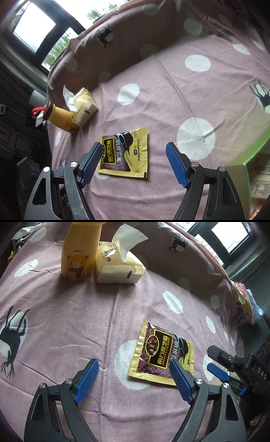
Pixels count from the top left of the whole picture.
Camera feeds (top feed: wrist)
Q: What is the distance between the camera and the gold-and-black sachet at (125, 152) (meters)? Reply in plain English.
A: The camera is 0.189 meters from the gold-and-black sachet at (125, 152).
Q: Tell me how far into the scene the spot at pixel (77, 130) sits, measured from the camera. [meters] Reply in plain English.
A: Approximately 0.326 meters.
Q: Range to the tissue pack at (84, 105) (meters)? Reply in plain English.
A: Roughly 0.279 meters.
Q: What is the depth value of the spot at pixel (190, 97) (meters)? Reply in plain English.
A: Maybe 0.178 meters.
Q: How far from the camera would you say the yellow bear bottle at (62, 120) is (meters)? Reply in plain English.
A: Looks like 0.284 meters.
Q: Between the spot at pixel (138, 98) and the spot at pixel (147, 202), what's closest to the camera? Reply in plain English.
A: The nearer one is the spot at pixel (147, 202).
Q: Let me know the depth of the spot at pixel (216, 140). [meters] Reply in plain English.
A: Approximately 0.122 meters.
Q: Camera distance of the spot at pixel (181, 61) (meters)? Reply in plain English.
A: Maybe 0.228 meters.
